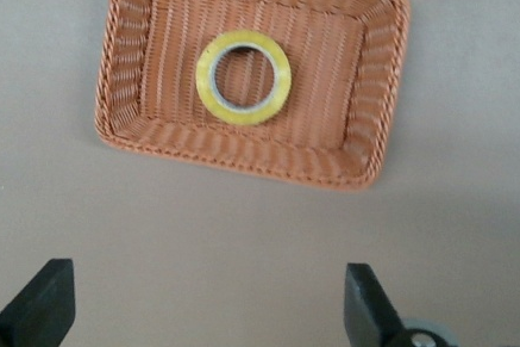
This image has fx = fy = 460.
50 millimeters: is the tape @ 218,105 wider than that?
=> Yes.
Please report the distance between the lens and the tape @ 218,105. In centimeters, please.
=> 56.8 centimeters.
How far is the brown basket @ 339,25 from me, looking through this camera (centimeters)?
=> 58.4 centimeters.
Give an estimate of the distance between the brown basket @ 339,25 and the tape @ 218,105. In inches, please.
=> 7.2 inches.
